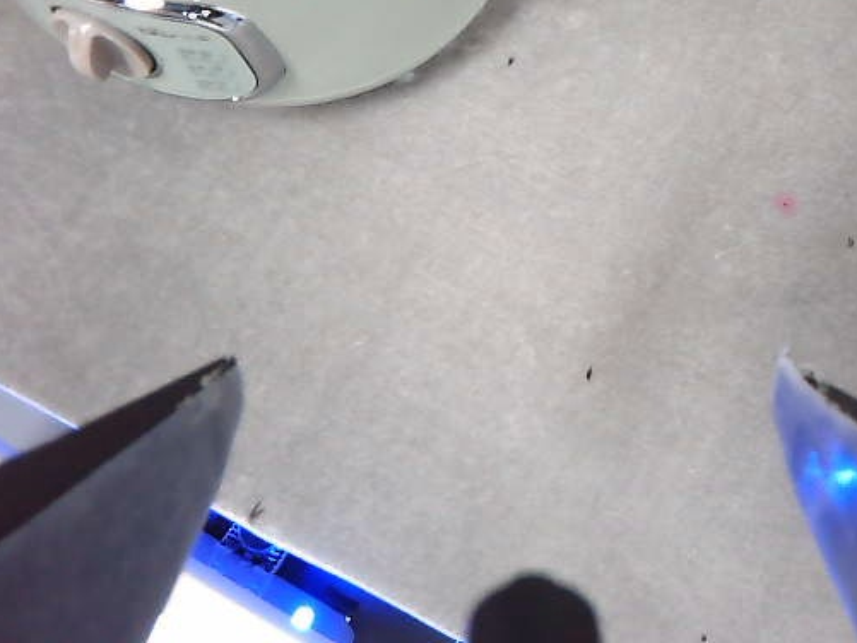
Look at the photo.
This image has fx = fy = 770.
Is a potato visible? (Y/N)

N

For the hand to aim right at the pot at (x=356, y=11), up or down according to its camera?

up

